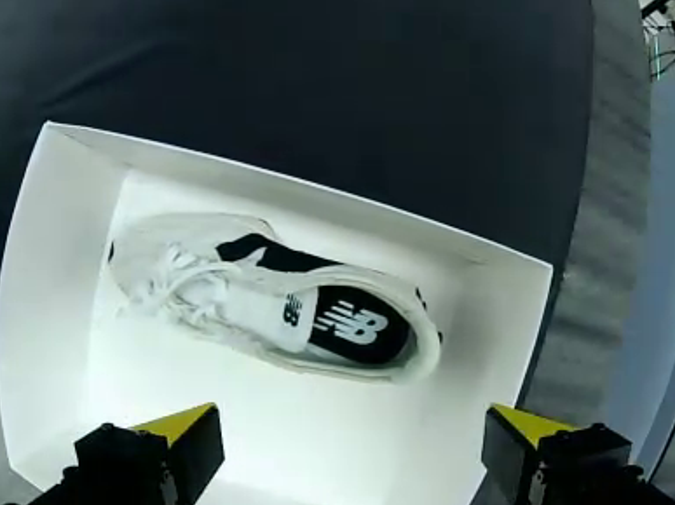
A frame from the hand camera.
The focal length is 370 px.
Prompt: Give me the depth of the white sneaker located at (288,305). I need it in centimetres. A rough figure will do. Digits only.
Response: 26

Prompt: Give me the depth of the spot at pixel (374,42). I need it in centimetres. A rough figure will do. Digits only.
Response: 35

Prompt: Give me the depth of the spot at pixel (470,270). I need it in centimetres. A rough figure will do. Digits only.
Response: 34

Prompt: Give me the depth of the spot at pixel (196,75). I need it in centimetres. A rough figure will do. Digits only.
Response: 34

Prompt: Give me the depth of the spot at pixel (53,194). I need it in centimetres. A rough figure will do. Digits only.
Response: 24

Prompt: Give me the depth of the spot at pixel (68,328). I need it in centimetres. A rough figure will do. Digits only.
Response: 30

